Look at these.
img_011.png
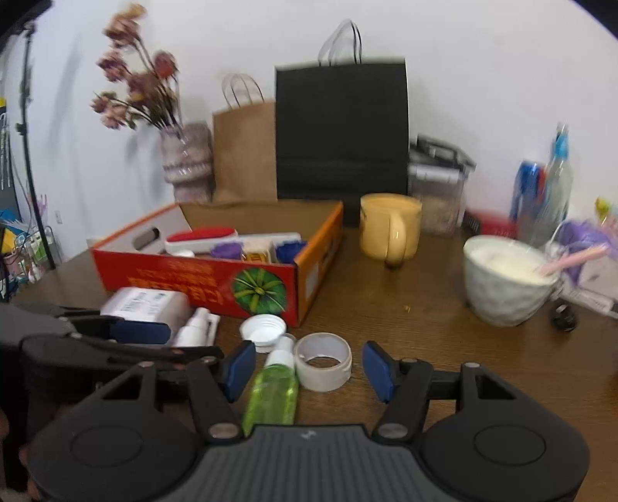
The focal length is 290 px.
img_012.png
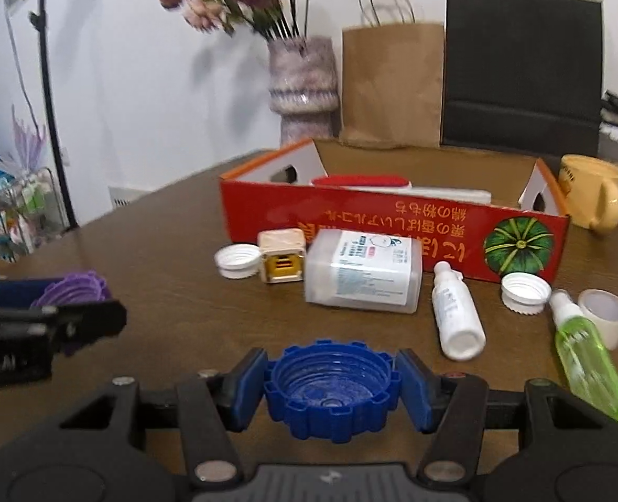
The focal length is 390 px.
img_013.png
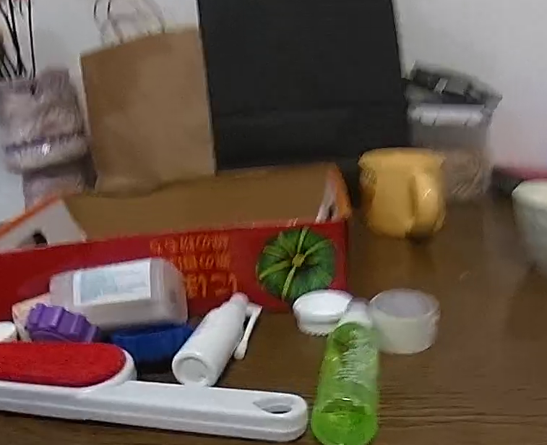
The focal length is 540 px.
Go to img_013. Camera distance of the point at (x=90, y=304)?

Looks like 343 millimetres.

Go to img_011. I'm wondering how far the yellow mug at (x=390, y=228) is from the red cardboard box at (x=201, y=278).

They're about 241 millimetres apart.

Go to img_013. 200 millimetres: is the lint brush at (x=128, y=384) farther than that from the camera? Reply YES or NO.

YES

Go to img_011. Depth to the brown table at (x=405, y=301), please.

The brown table at (x=405, y=301) sits about 319 millimetres away.

